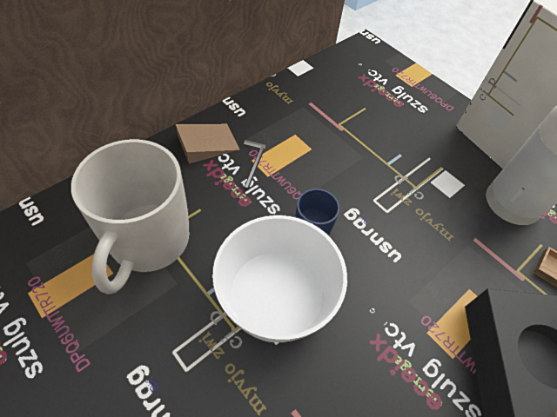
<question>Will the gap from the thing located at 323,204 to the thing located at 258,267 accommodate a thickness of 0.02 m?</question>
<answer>No.</answer>
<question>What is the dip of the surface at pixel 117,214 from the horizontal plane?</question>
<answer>84 degrees.</answer>
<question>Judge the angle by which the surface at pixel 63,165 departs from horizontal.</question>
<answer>90 degrees.</answer>
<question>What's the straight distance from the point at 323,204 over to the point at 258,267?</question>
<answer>0.09 m.</answer>
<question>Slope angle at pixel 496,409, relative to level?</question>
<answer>90 degrees.</answer>
